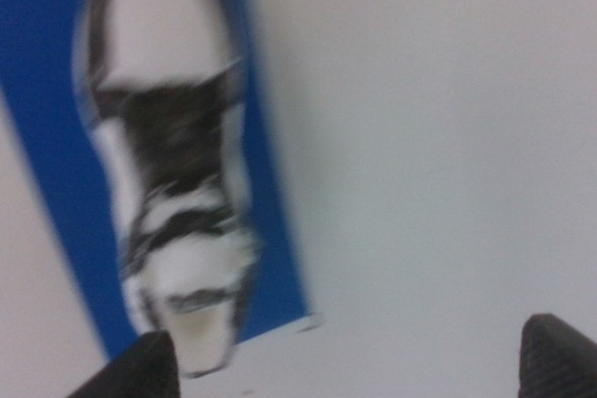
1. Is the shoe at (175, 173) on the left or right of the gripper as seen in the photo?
Left.
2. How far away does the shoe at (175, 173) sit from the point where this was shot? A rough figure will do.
22 cm.
